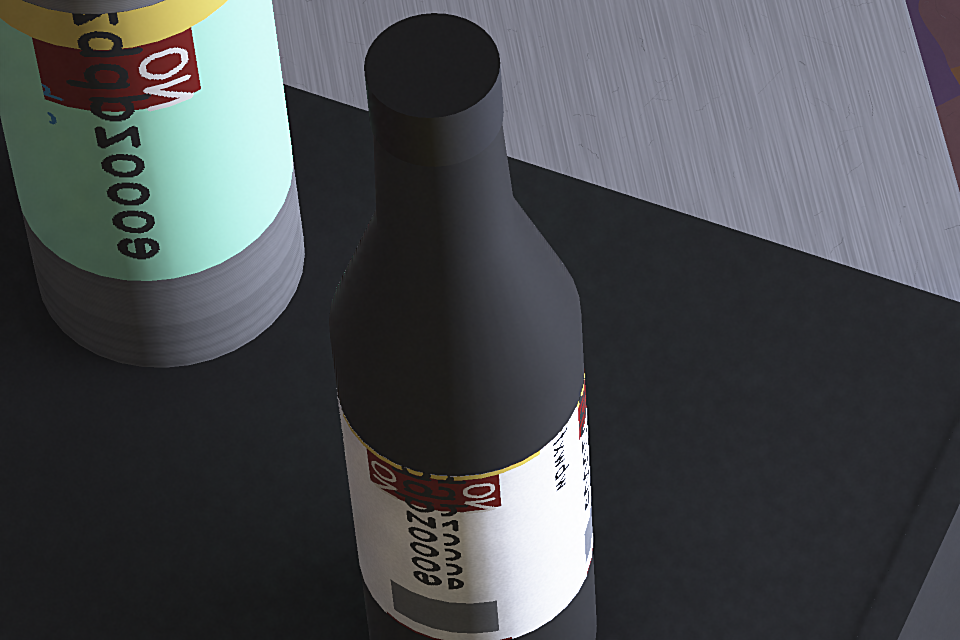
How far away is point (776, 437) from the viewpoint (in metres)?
1.137

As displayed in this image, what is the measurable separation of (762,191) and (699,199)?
0.093 ft

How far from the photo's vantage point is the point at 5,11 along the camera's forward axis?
1054 mm

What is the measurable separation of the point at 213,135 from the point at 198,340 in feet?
0.272

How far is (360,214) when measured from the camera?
119.0 cm

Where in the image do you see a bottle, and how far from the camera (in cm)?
(460, 366), 96.8 cm

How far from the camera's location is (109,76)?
3.478 ft

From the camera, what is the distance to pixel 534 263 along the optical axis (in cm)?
97.0

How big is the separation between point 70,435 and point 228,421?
0.043 m

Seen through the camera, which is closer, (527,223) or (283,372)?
(527,223)

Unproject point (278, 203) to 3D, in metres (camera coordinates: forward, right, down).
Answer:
(1.139, -0.055, -0.032)

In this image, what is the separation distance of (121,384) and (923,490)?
22.2cm

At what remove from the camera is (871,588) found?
1107 mm

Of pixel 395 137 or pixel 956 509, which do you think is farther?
pixel 956 509

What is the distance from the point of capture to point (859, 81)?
1905mm

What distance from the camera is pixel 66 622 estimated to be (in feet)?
3.651

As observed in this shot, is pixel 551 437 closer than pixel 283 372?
Yes

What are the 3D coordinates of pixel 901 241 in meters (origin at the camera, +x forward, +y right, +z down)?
(1.849, 0.186, -0.035)
